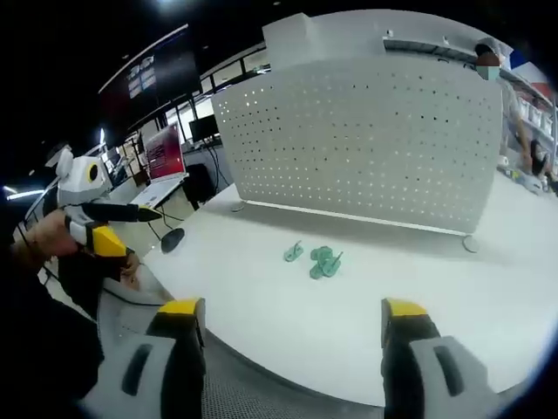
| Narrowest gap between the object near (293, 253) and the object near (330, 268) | 62 millimetres |
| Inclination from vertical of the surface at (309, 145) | 1° |
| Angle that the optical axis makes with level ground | 31° |
